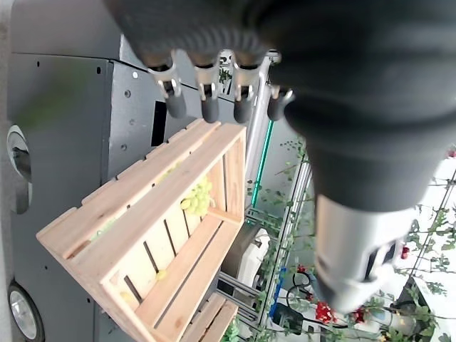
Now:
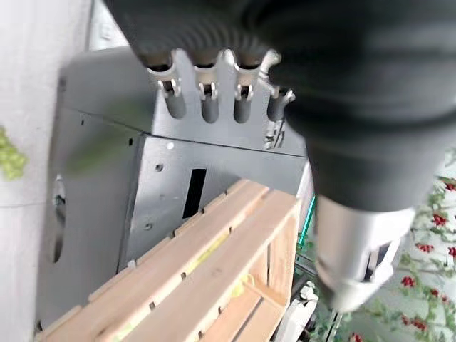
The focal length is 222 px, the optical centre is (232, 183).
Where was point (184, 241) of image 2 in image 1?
[153, 161]
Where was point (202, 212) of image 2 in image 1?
[167, 142]
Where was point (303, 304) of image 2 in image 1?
[258, 246]
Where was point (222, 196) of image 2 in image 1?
[183, 130]
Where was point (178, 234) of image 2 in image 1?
[149, 157]
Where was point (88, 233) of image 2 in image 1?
[62, 167]
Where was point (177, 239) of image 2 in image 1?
[148, 161]
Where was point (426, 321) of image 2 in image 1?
hidden
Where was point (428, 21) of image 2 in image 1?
on the gripper
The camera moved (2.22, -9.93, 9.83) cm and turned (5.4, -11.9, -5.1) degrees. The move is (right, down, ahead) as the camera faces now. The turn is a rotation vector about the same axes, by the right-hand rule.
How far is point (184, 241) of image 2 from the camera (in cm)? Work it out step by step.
In image 1: (153, 161)
Lens distortion: small
Without the rotation = (153, 161) rotated by (-5.4, 11.9, 5.1) degrees = (204, 178)
Parallax in y = 178 - 241 = -63 px
Pixels from centre = 178 - 183 = -5 px
Depth = (focal length × move down - pixels from centre × move ahead) / parallax = (222 × (-9.93) - (-5) × 9.83) / (-63) = (-2204.46 - (-49.15)) / (-63) = -2155.31 / (-63) = 34.2 cm
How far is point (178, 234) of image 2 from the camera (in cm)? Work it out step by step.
In image 1: (149, 157)
Lens distortion: small
Without the rotation = (149, 157) rotated by (-5.4, 11.9, 5.1) degrees = (200, 174)
Parallax in y = 174 - 234 = -60 px
Pixels from centre = 174 - 183 = -9 px
Depth = (focal length × move down - pixels from centre × move ahead) / parallax = (222 × (-9.93) - (-9) × 9.83) / (-60) = (-2204.46 - (-88.47)) / (-60) = -2115.99 / (-60) = 35.3 cm
